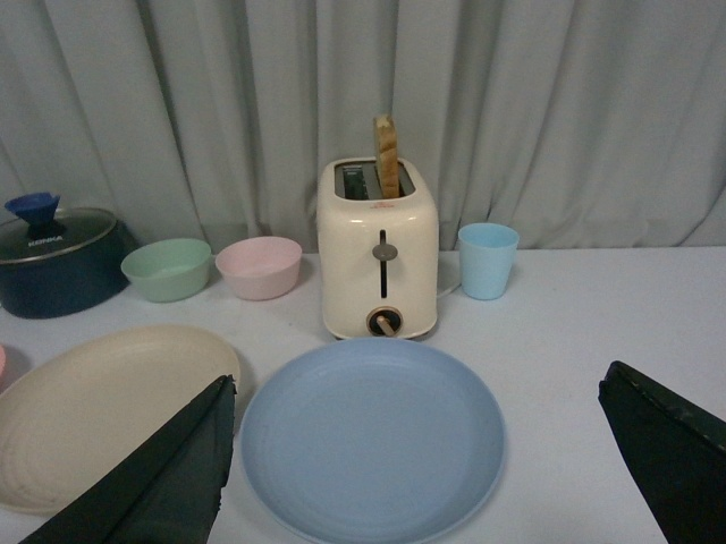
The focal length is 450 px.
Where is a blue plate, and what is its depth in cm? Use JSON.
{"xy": [372, 436], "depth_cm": 40.9}
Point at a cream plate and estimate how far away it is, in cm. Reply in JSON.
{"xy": [102, 402], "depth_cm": 45.3}
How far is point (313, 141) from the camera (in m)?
0.62
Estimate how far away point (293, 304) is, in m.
0.61
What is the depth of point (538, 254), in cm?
71.9
